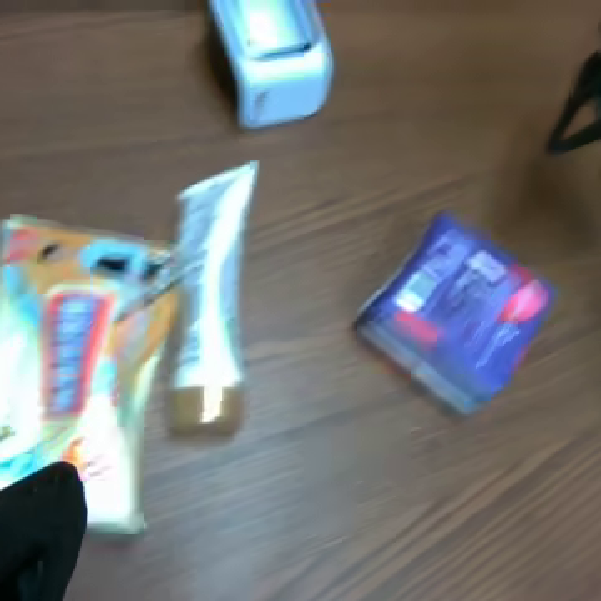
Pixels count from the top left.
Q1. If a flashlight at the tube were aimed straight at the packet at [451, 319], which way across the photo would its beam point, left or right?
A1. Right.

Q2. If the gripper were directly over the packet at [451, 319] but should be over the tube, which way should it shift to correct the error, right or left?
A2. Left.

